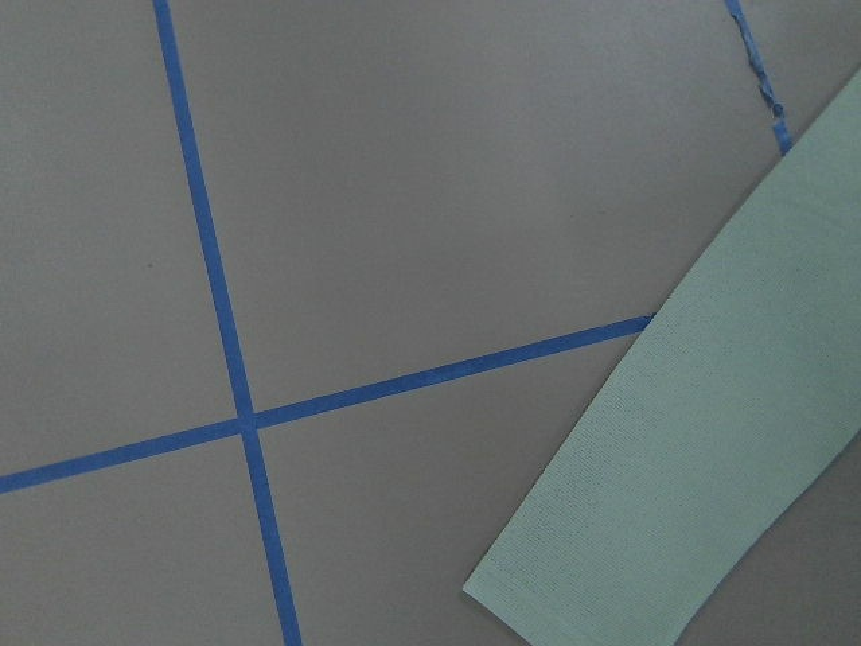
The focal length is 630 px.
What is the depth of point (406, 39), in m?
0.440
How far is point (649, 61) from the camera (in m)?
0.447
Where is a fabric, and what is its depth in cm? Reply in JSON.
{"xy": [731, 403], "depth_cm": 40.8}
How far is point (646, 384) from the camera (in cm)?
40.7
